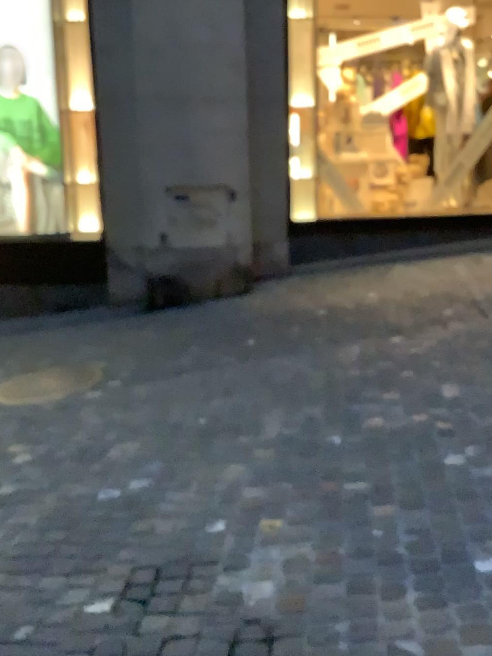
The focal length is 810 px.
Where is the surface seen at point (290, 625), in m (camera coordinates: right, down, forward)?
(0.13, 0.84, 2.34)

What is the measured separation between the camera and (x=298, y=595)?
2.48 metres

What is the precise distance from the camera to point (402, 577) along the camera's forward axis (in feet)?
8.16

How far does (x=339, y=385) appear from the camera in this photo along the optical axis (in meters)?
4.46

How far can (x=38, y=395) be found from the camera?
5.06 metres

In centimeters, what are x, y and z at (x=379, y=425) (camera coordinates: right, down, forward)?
(63, 46, 378)

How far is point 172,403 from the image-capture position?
454cm

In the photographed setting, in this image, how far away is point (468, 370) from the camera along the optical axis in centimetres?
437

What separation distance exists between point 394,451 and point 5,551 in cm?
159

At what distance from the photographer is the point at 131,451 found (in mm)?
3877

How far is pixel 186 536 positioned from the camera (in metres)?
2.94

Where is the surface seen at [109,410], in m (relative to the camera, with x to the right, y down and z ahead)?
(-0.76, 0.46, 4.56)

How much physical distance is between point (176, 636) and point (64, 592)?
495 millimetres

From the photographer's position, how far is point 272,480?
10.9 feet
